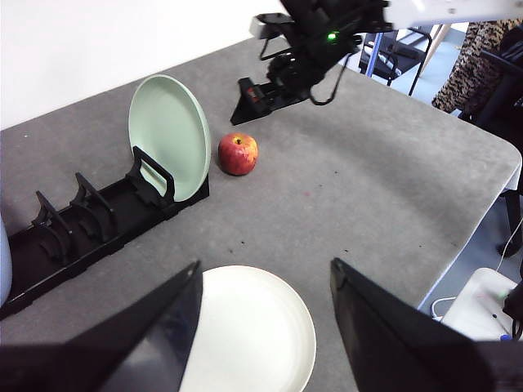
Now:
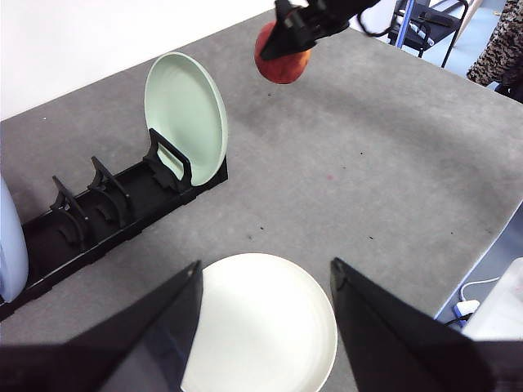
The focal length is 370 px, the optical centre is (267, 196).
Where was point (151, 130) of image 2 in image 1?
[135, 147]
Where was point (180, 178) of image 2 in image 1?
[162, 194]
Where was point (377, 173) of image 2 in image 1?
[351, 191]
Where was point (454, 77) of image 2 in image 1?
[420, 104]
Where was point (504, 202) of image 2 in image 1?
[467, 218]
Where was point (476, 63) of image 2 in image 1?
[440, 92]
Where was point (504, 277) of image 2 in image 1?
[469, 286]
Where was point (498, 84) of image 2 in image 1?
[460, 111]
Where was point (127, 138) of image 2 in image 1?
[110, 156]
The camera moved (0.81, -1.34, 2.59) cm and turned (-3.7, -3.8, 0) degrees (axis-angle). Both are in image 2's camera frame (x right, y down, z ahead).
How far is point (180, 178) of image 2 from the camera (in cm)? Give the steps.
Match in image 1: (162, 194)
Lens distortion: small
Without the rotation = (162, 194) rotated by (3.7, 3.8, 0) degrees = (188, 170)
Parallax in x = 188 − 180 = 8 px, too small to triangulate
Depth by eye ≈ 60.1 cm
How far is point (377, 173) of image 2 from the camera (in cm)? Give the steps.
Match in image 1: (351, 191)
Lens distortion: small
Without the rotation = (351, 191) rotated by (3.7, 3.8, 0) degrees = (378, 167)
Parallax in y = 167 − 173 = -6 px, too small to triangulate
Depth by eye ≈ 65.1 cm
